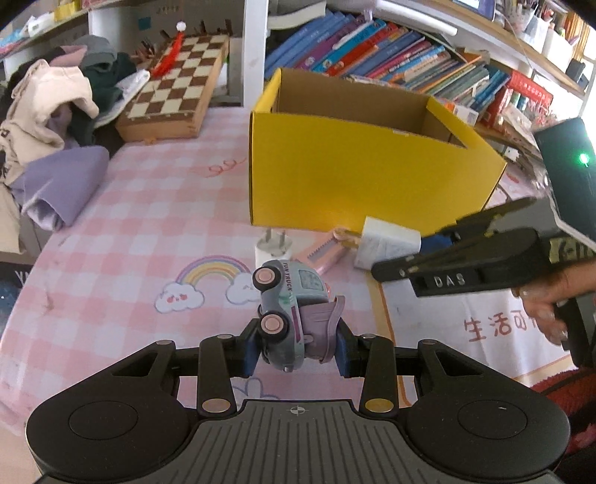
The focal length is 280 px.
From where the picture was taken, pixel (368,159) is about 215 millimetres away.
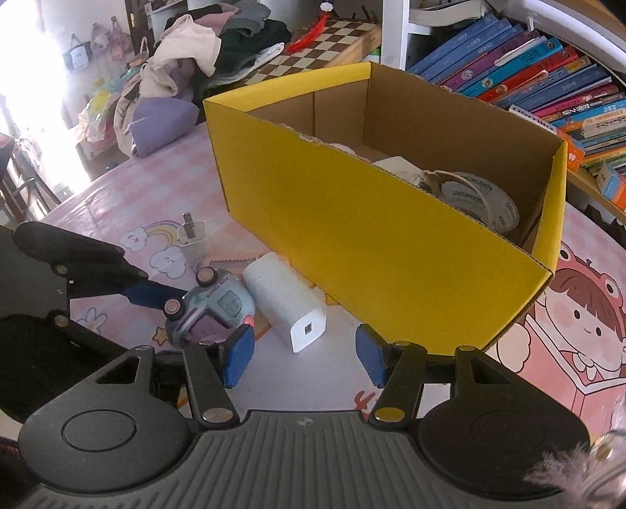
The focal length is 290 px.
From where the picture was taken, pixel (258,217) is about 231 millimetres away.
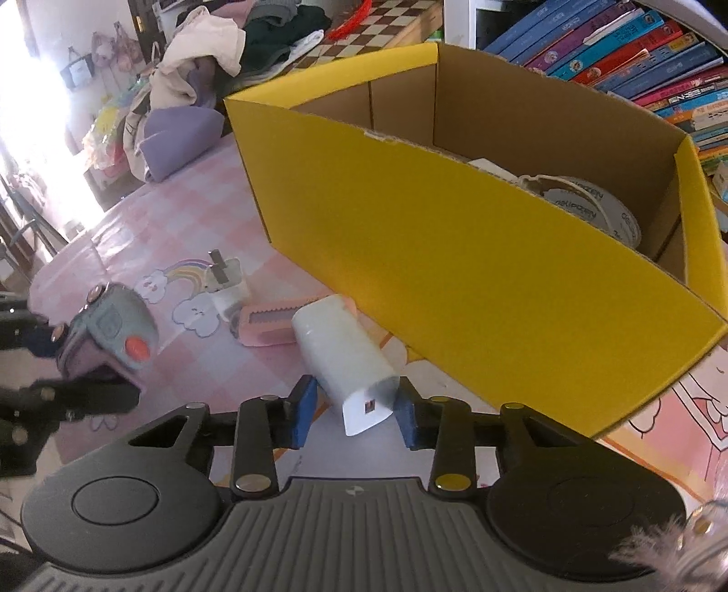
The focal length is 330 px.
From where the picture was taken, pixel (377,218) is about 132 millimetres away.
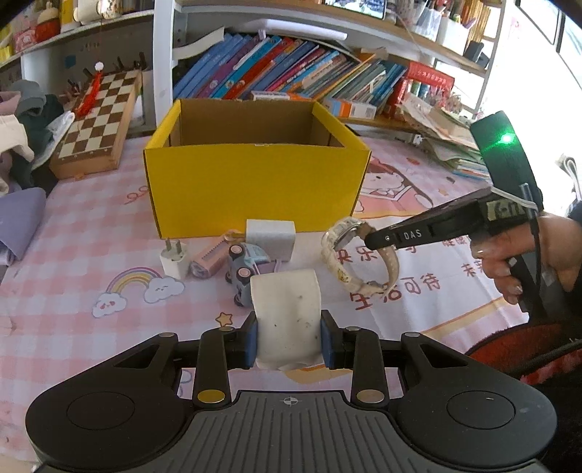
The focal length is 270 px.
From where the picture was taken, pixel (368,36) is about 638 millimetres away.
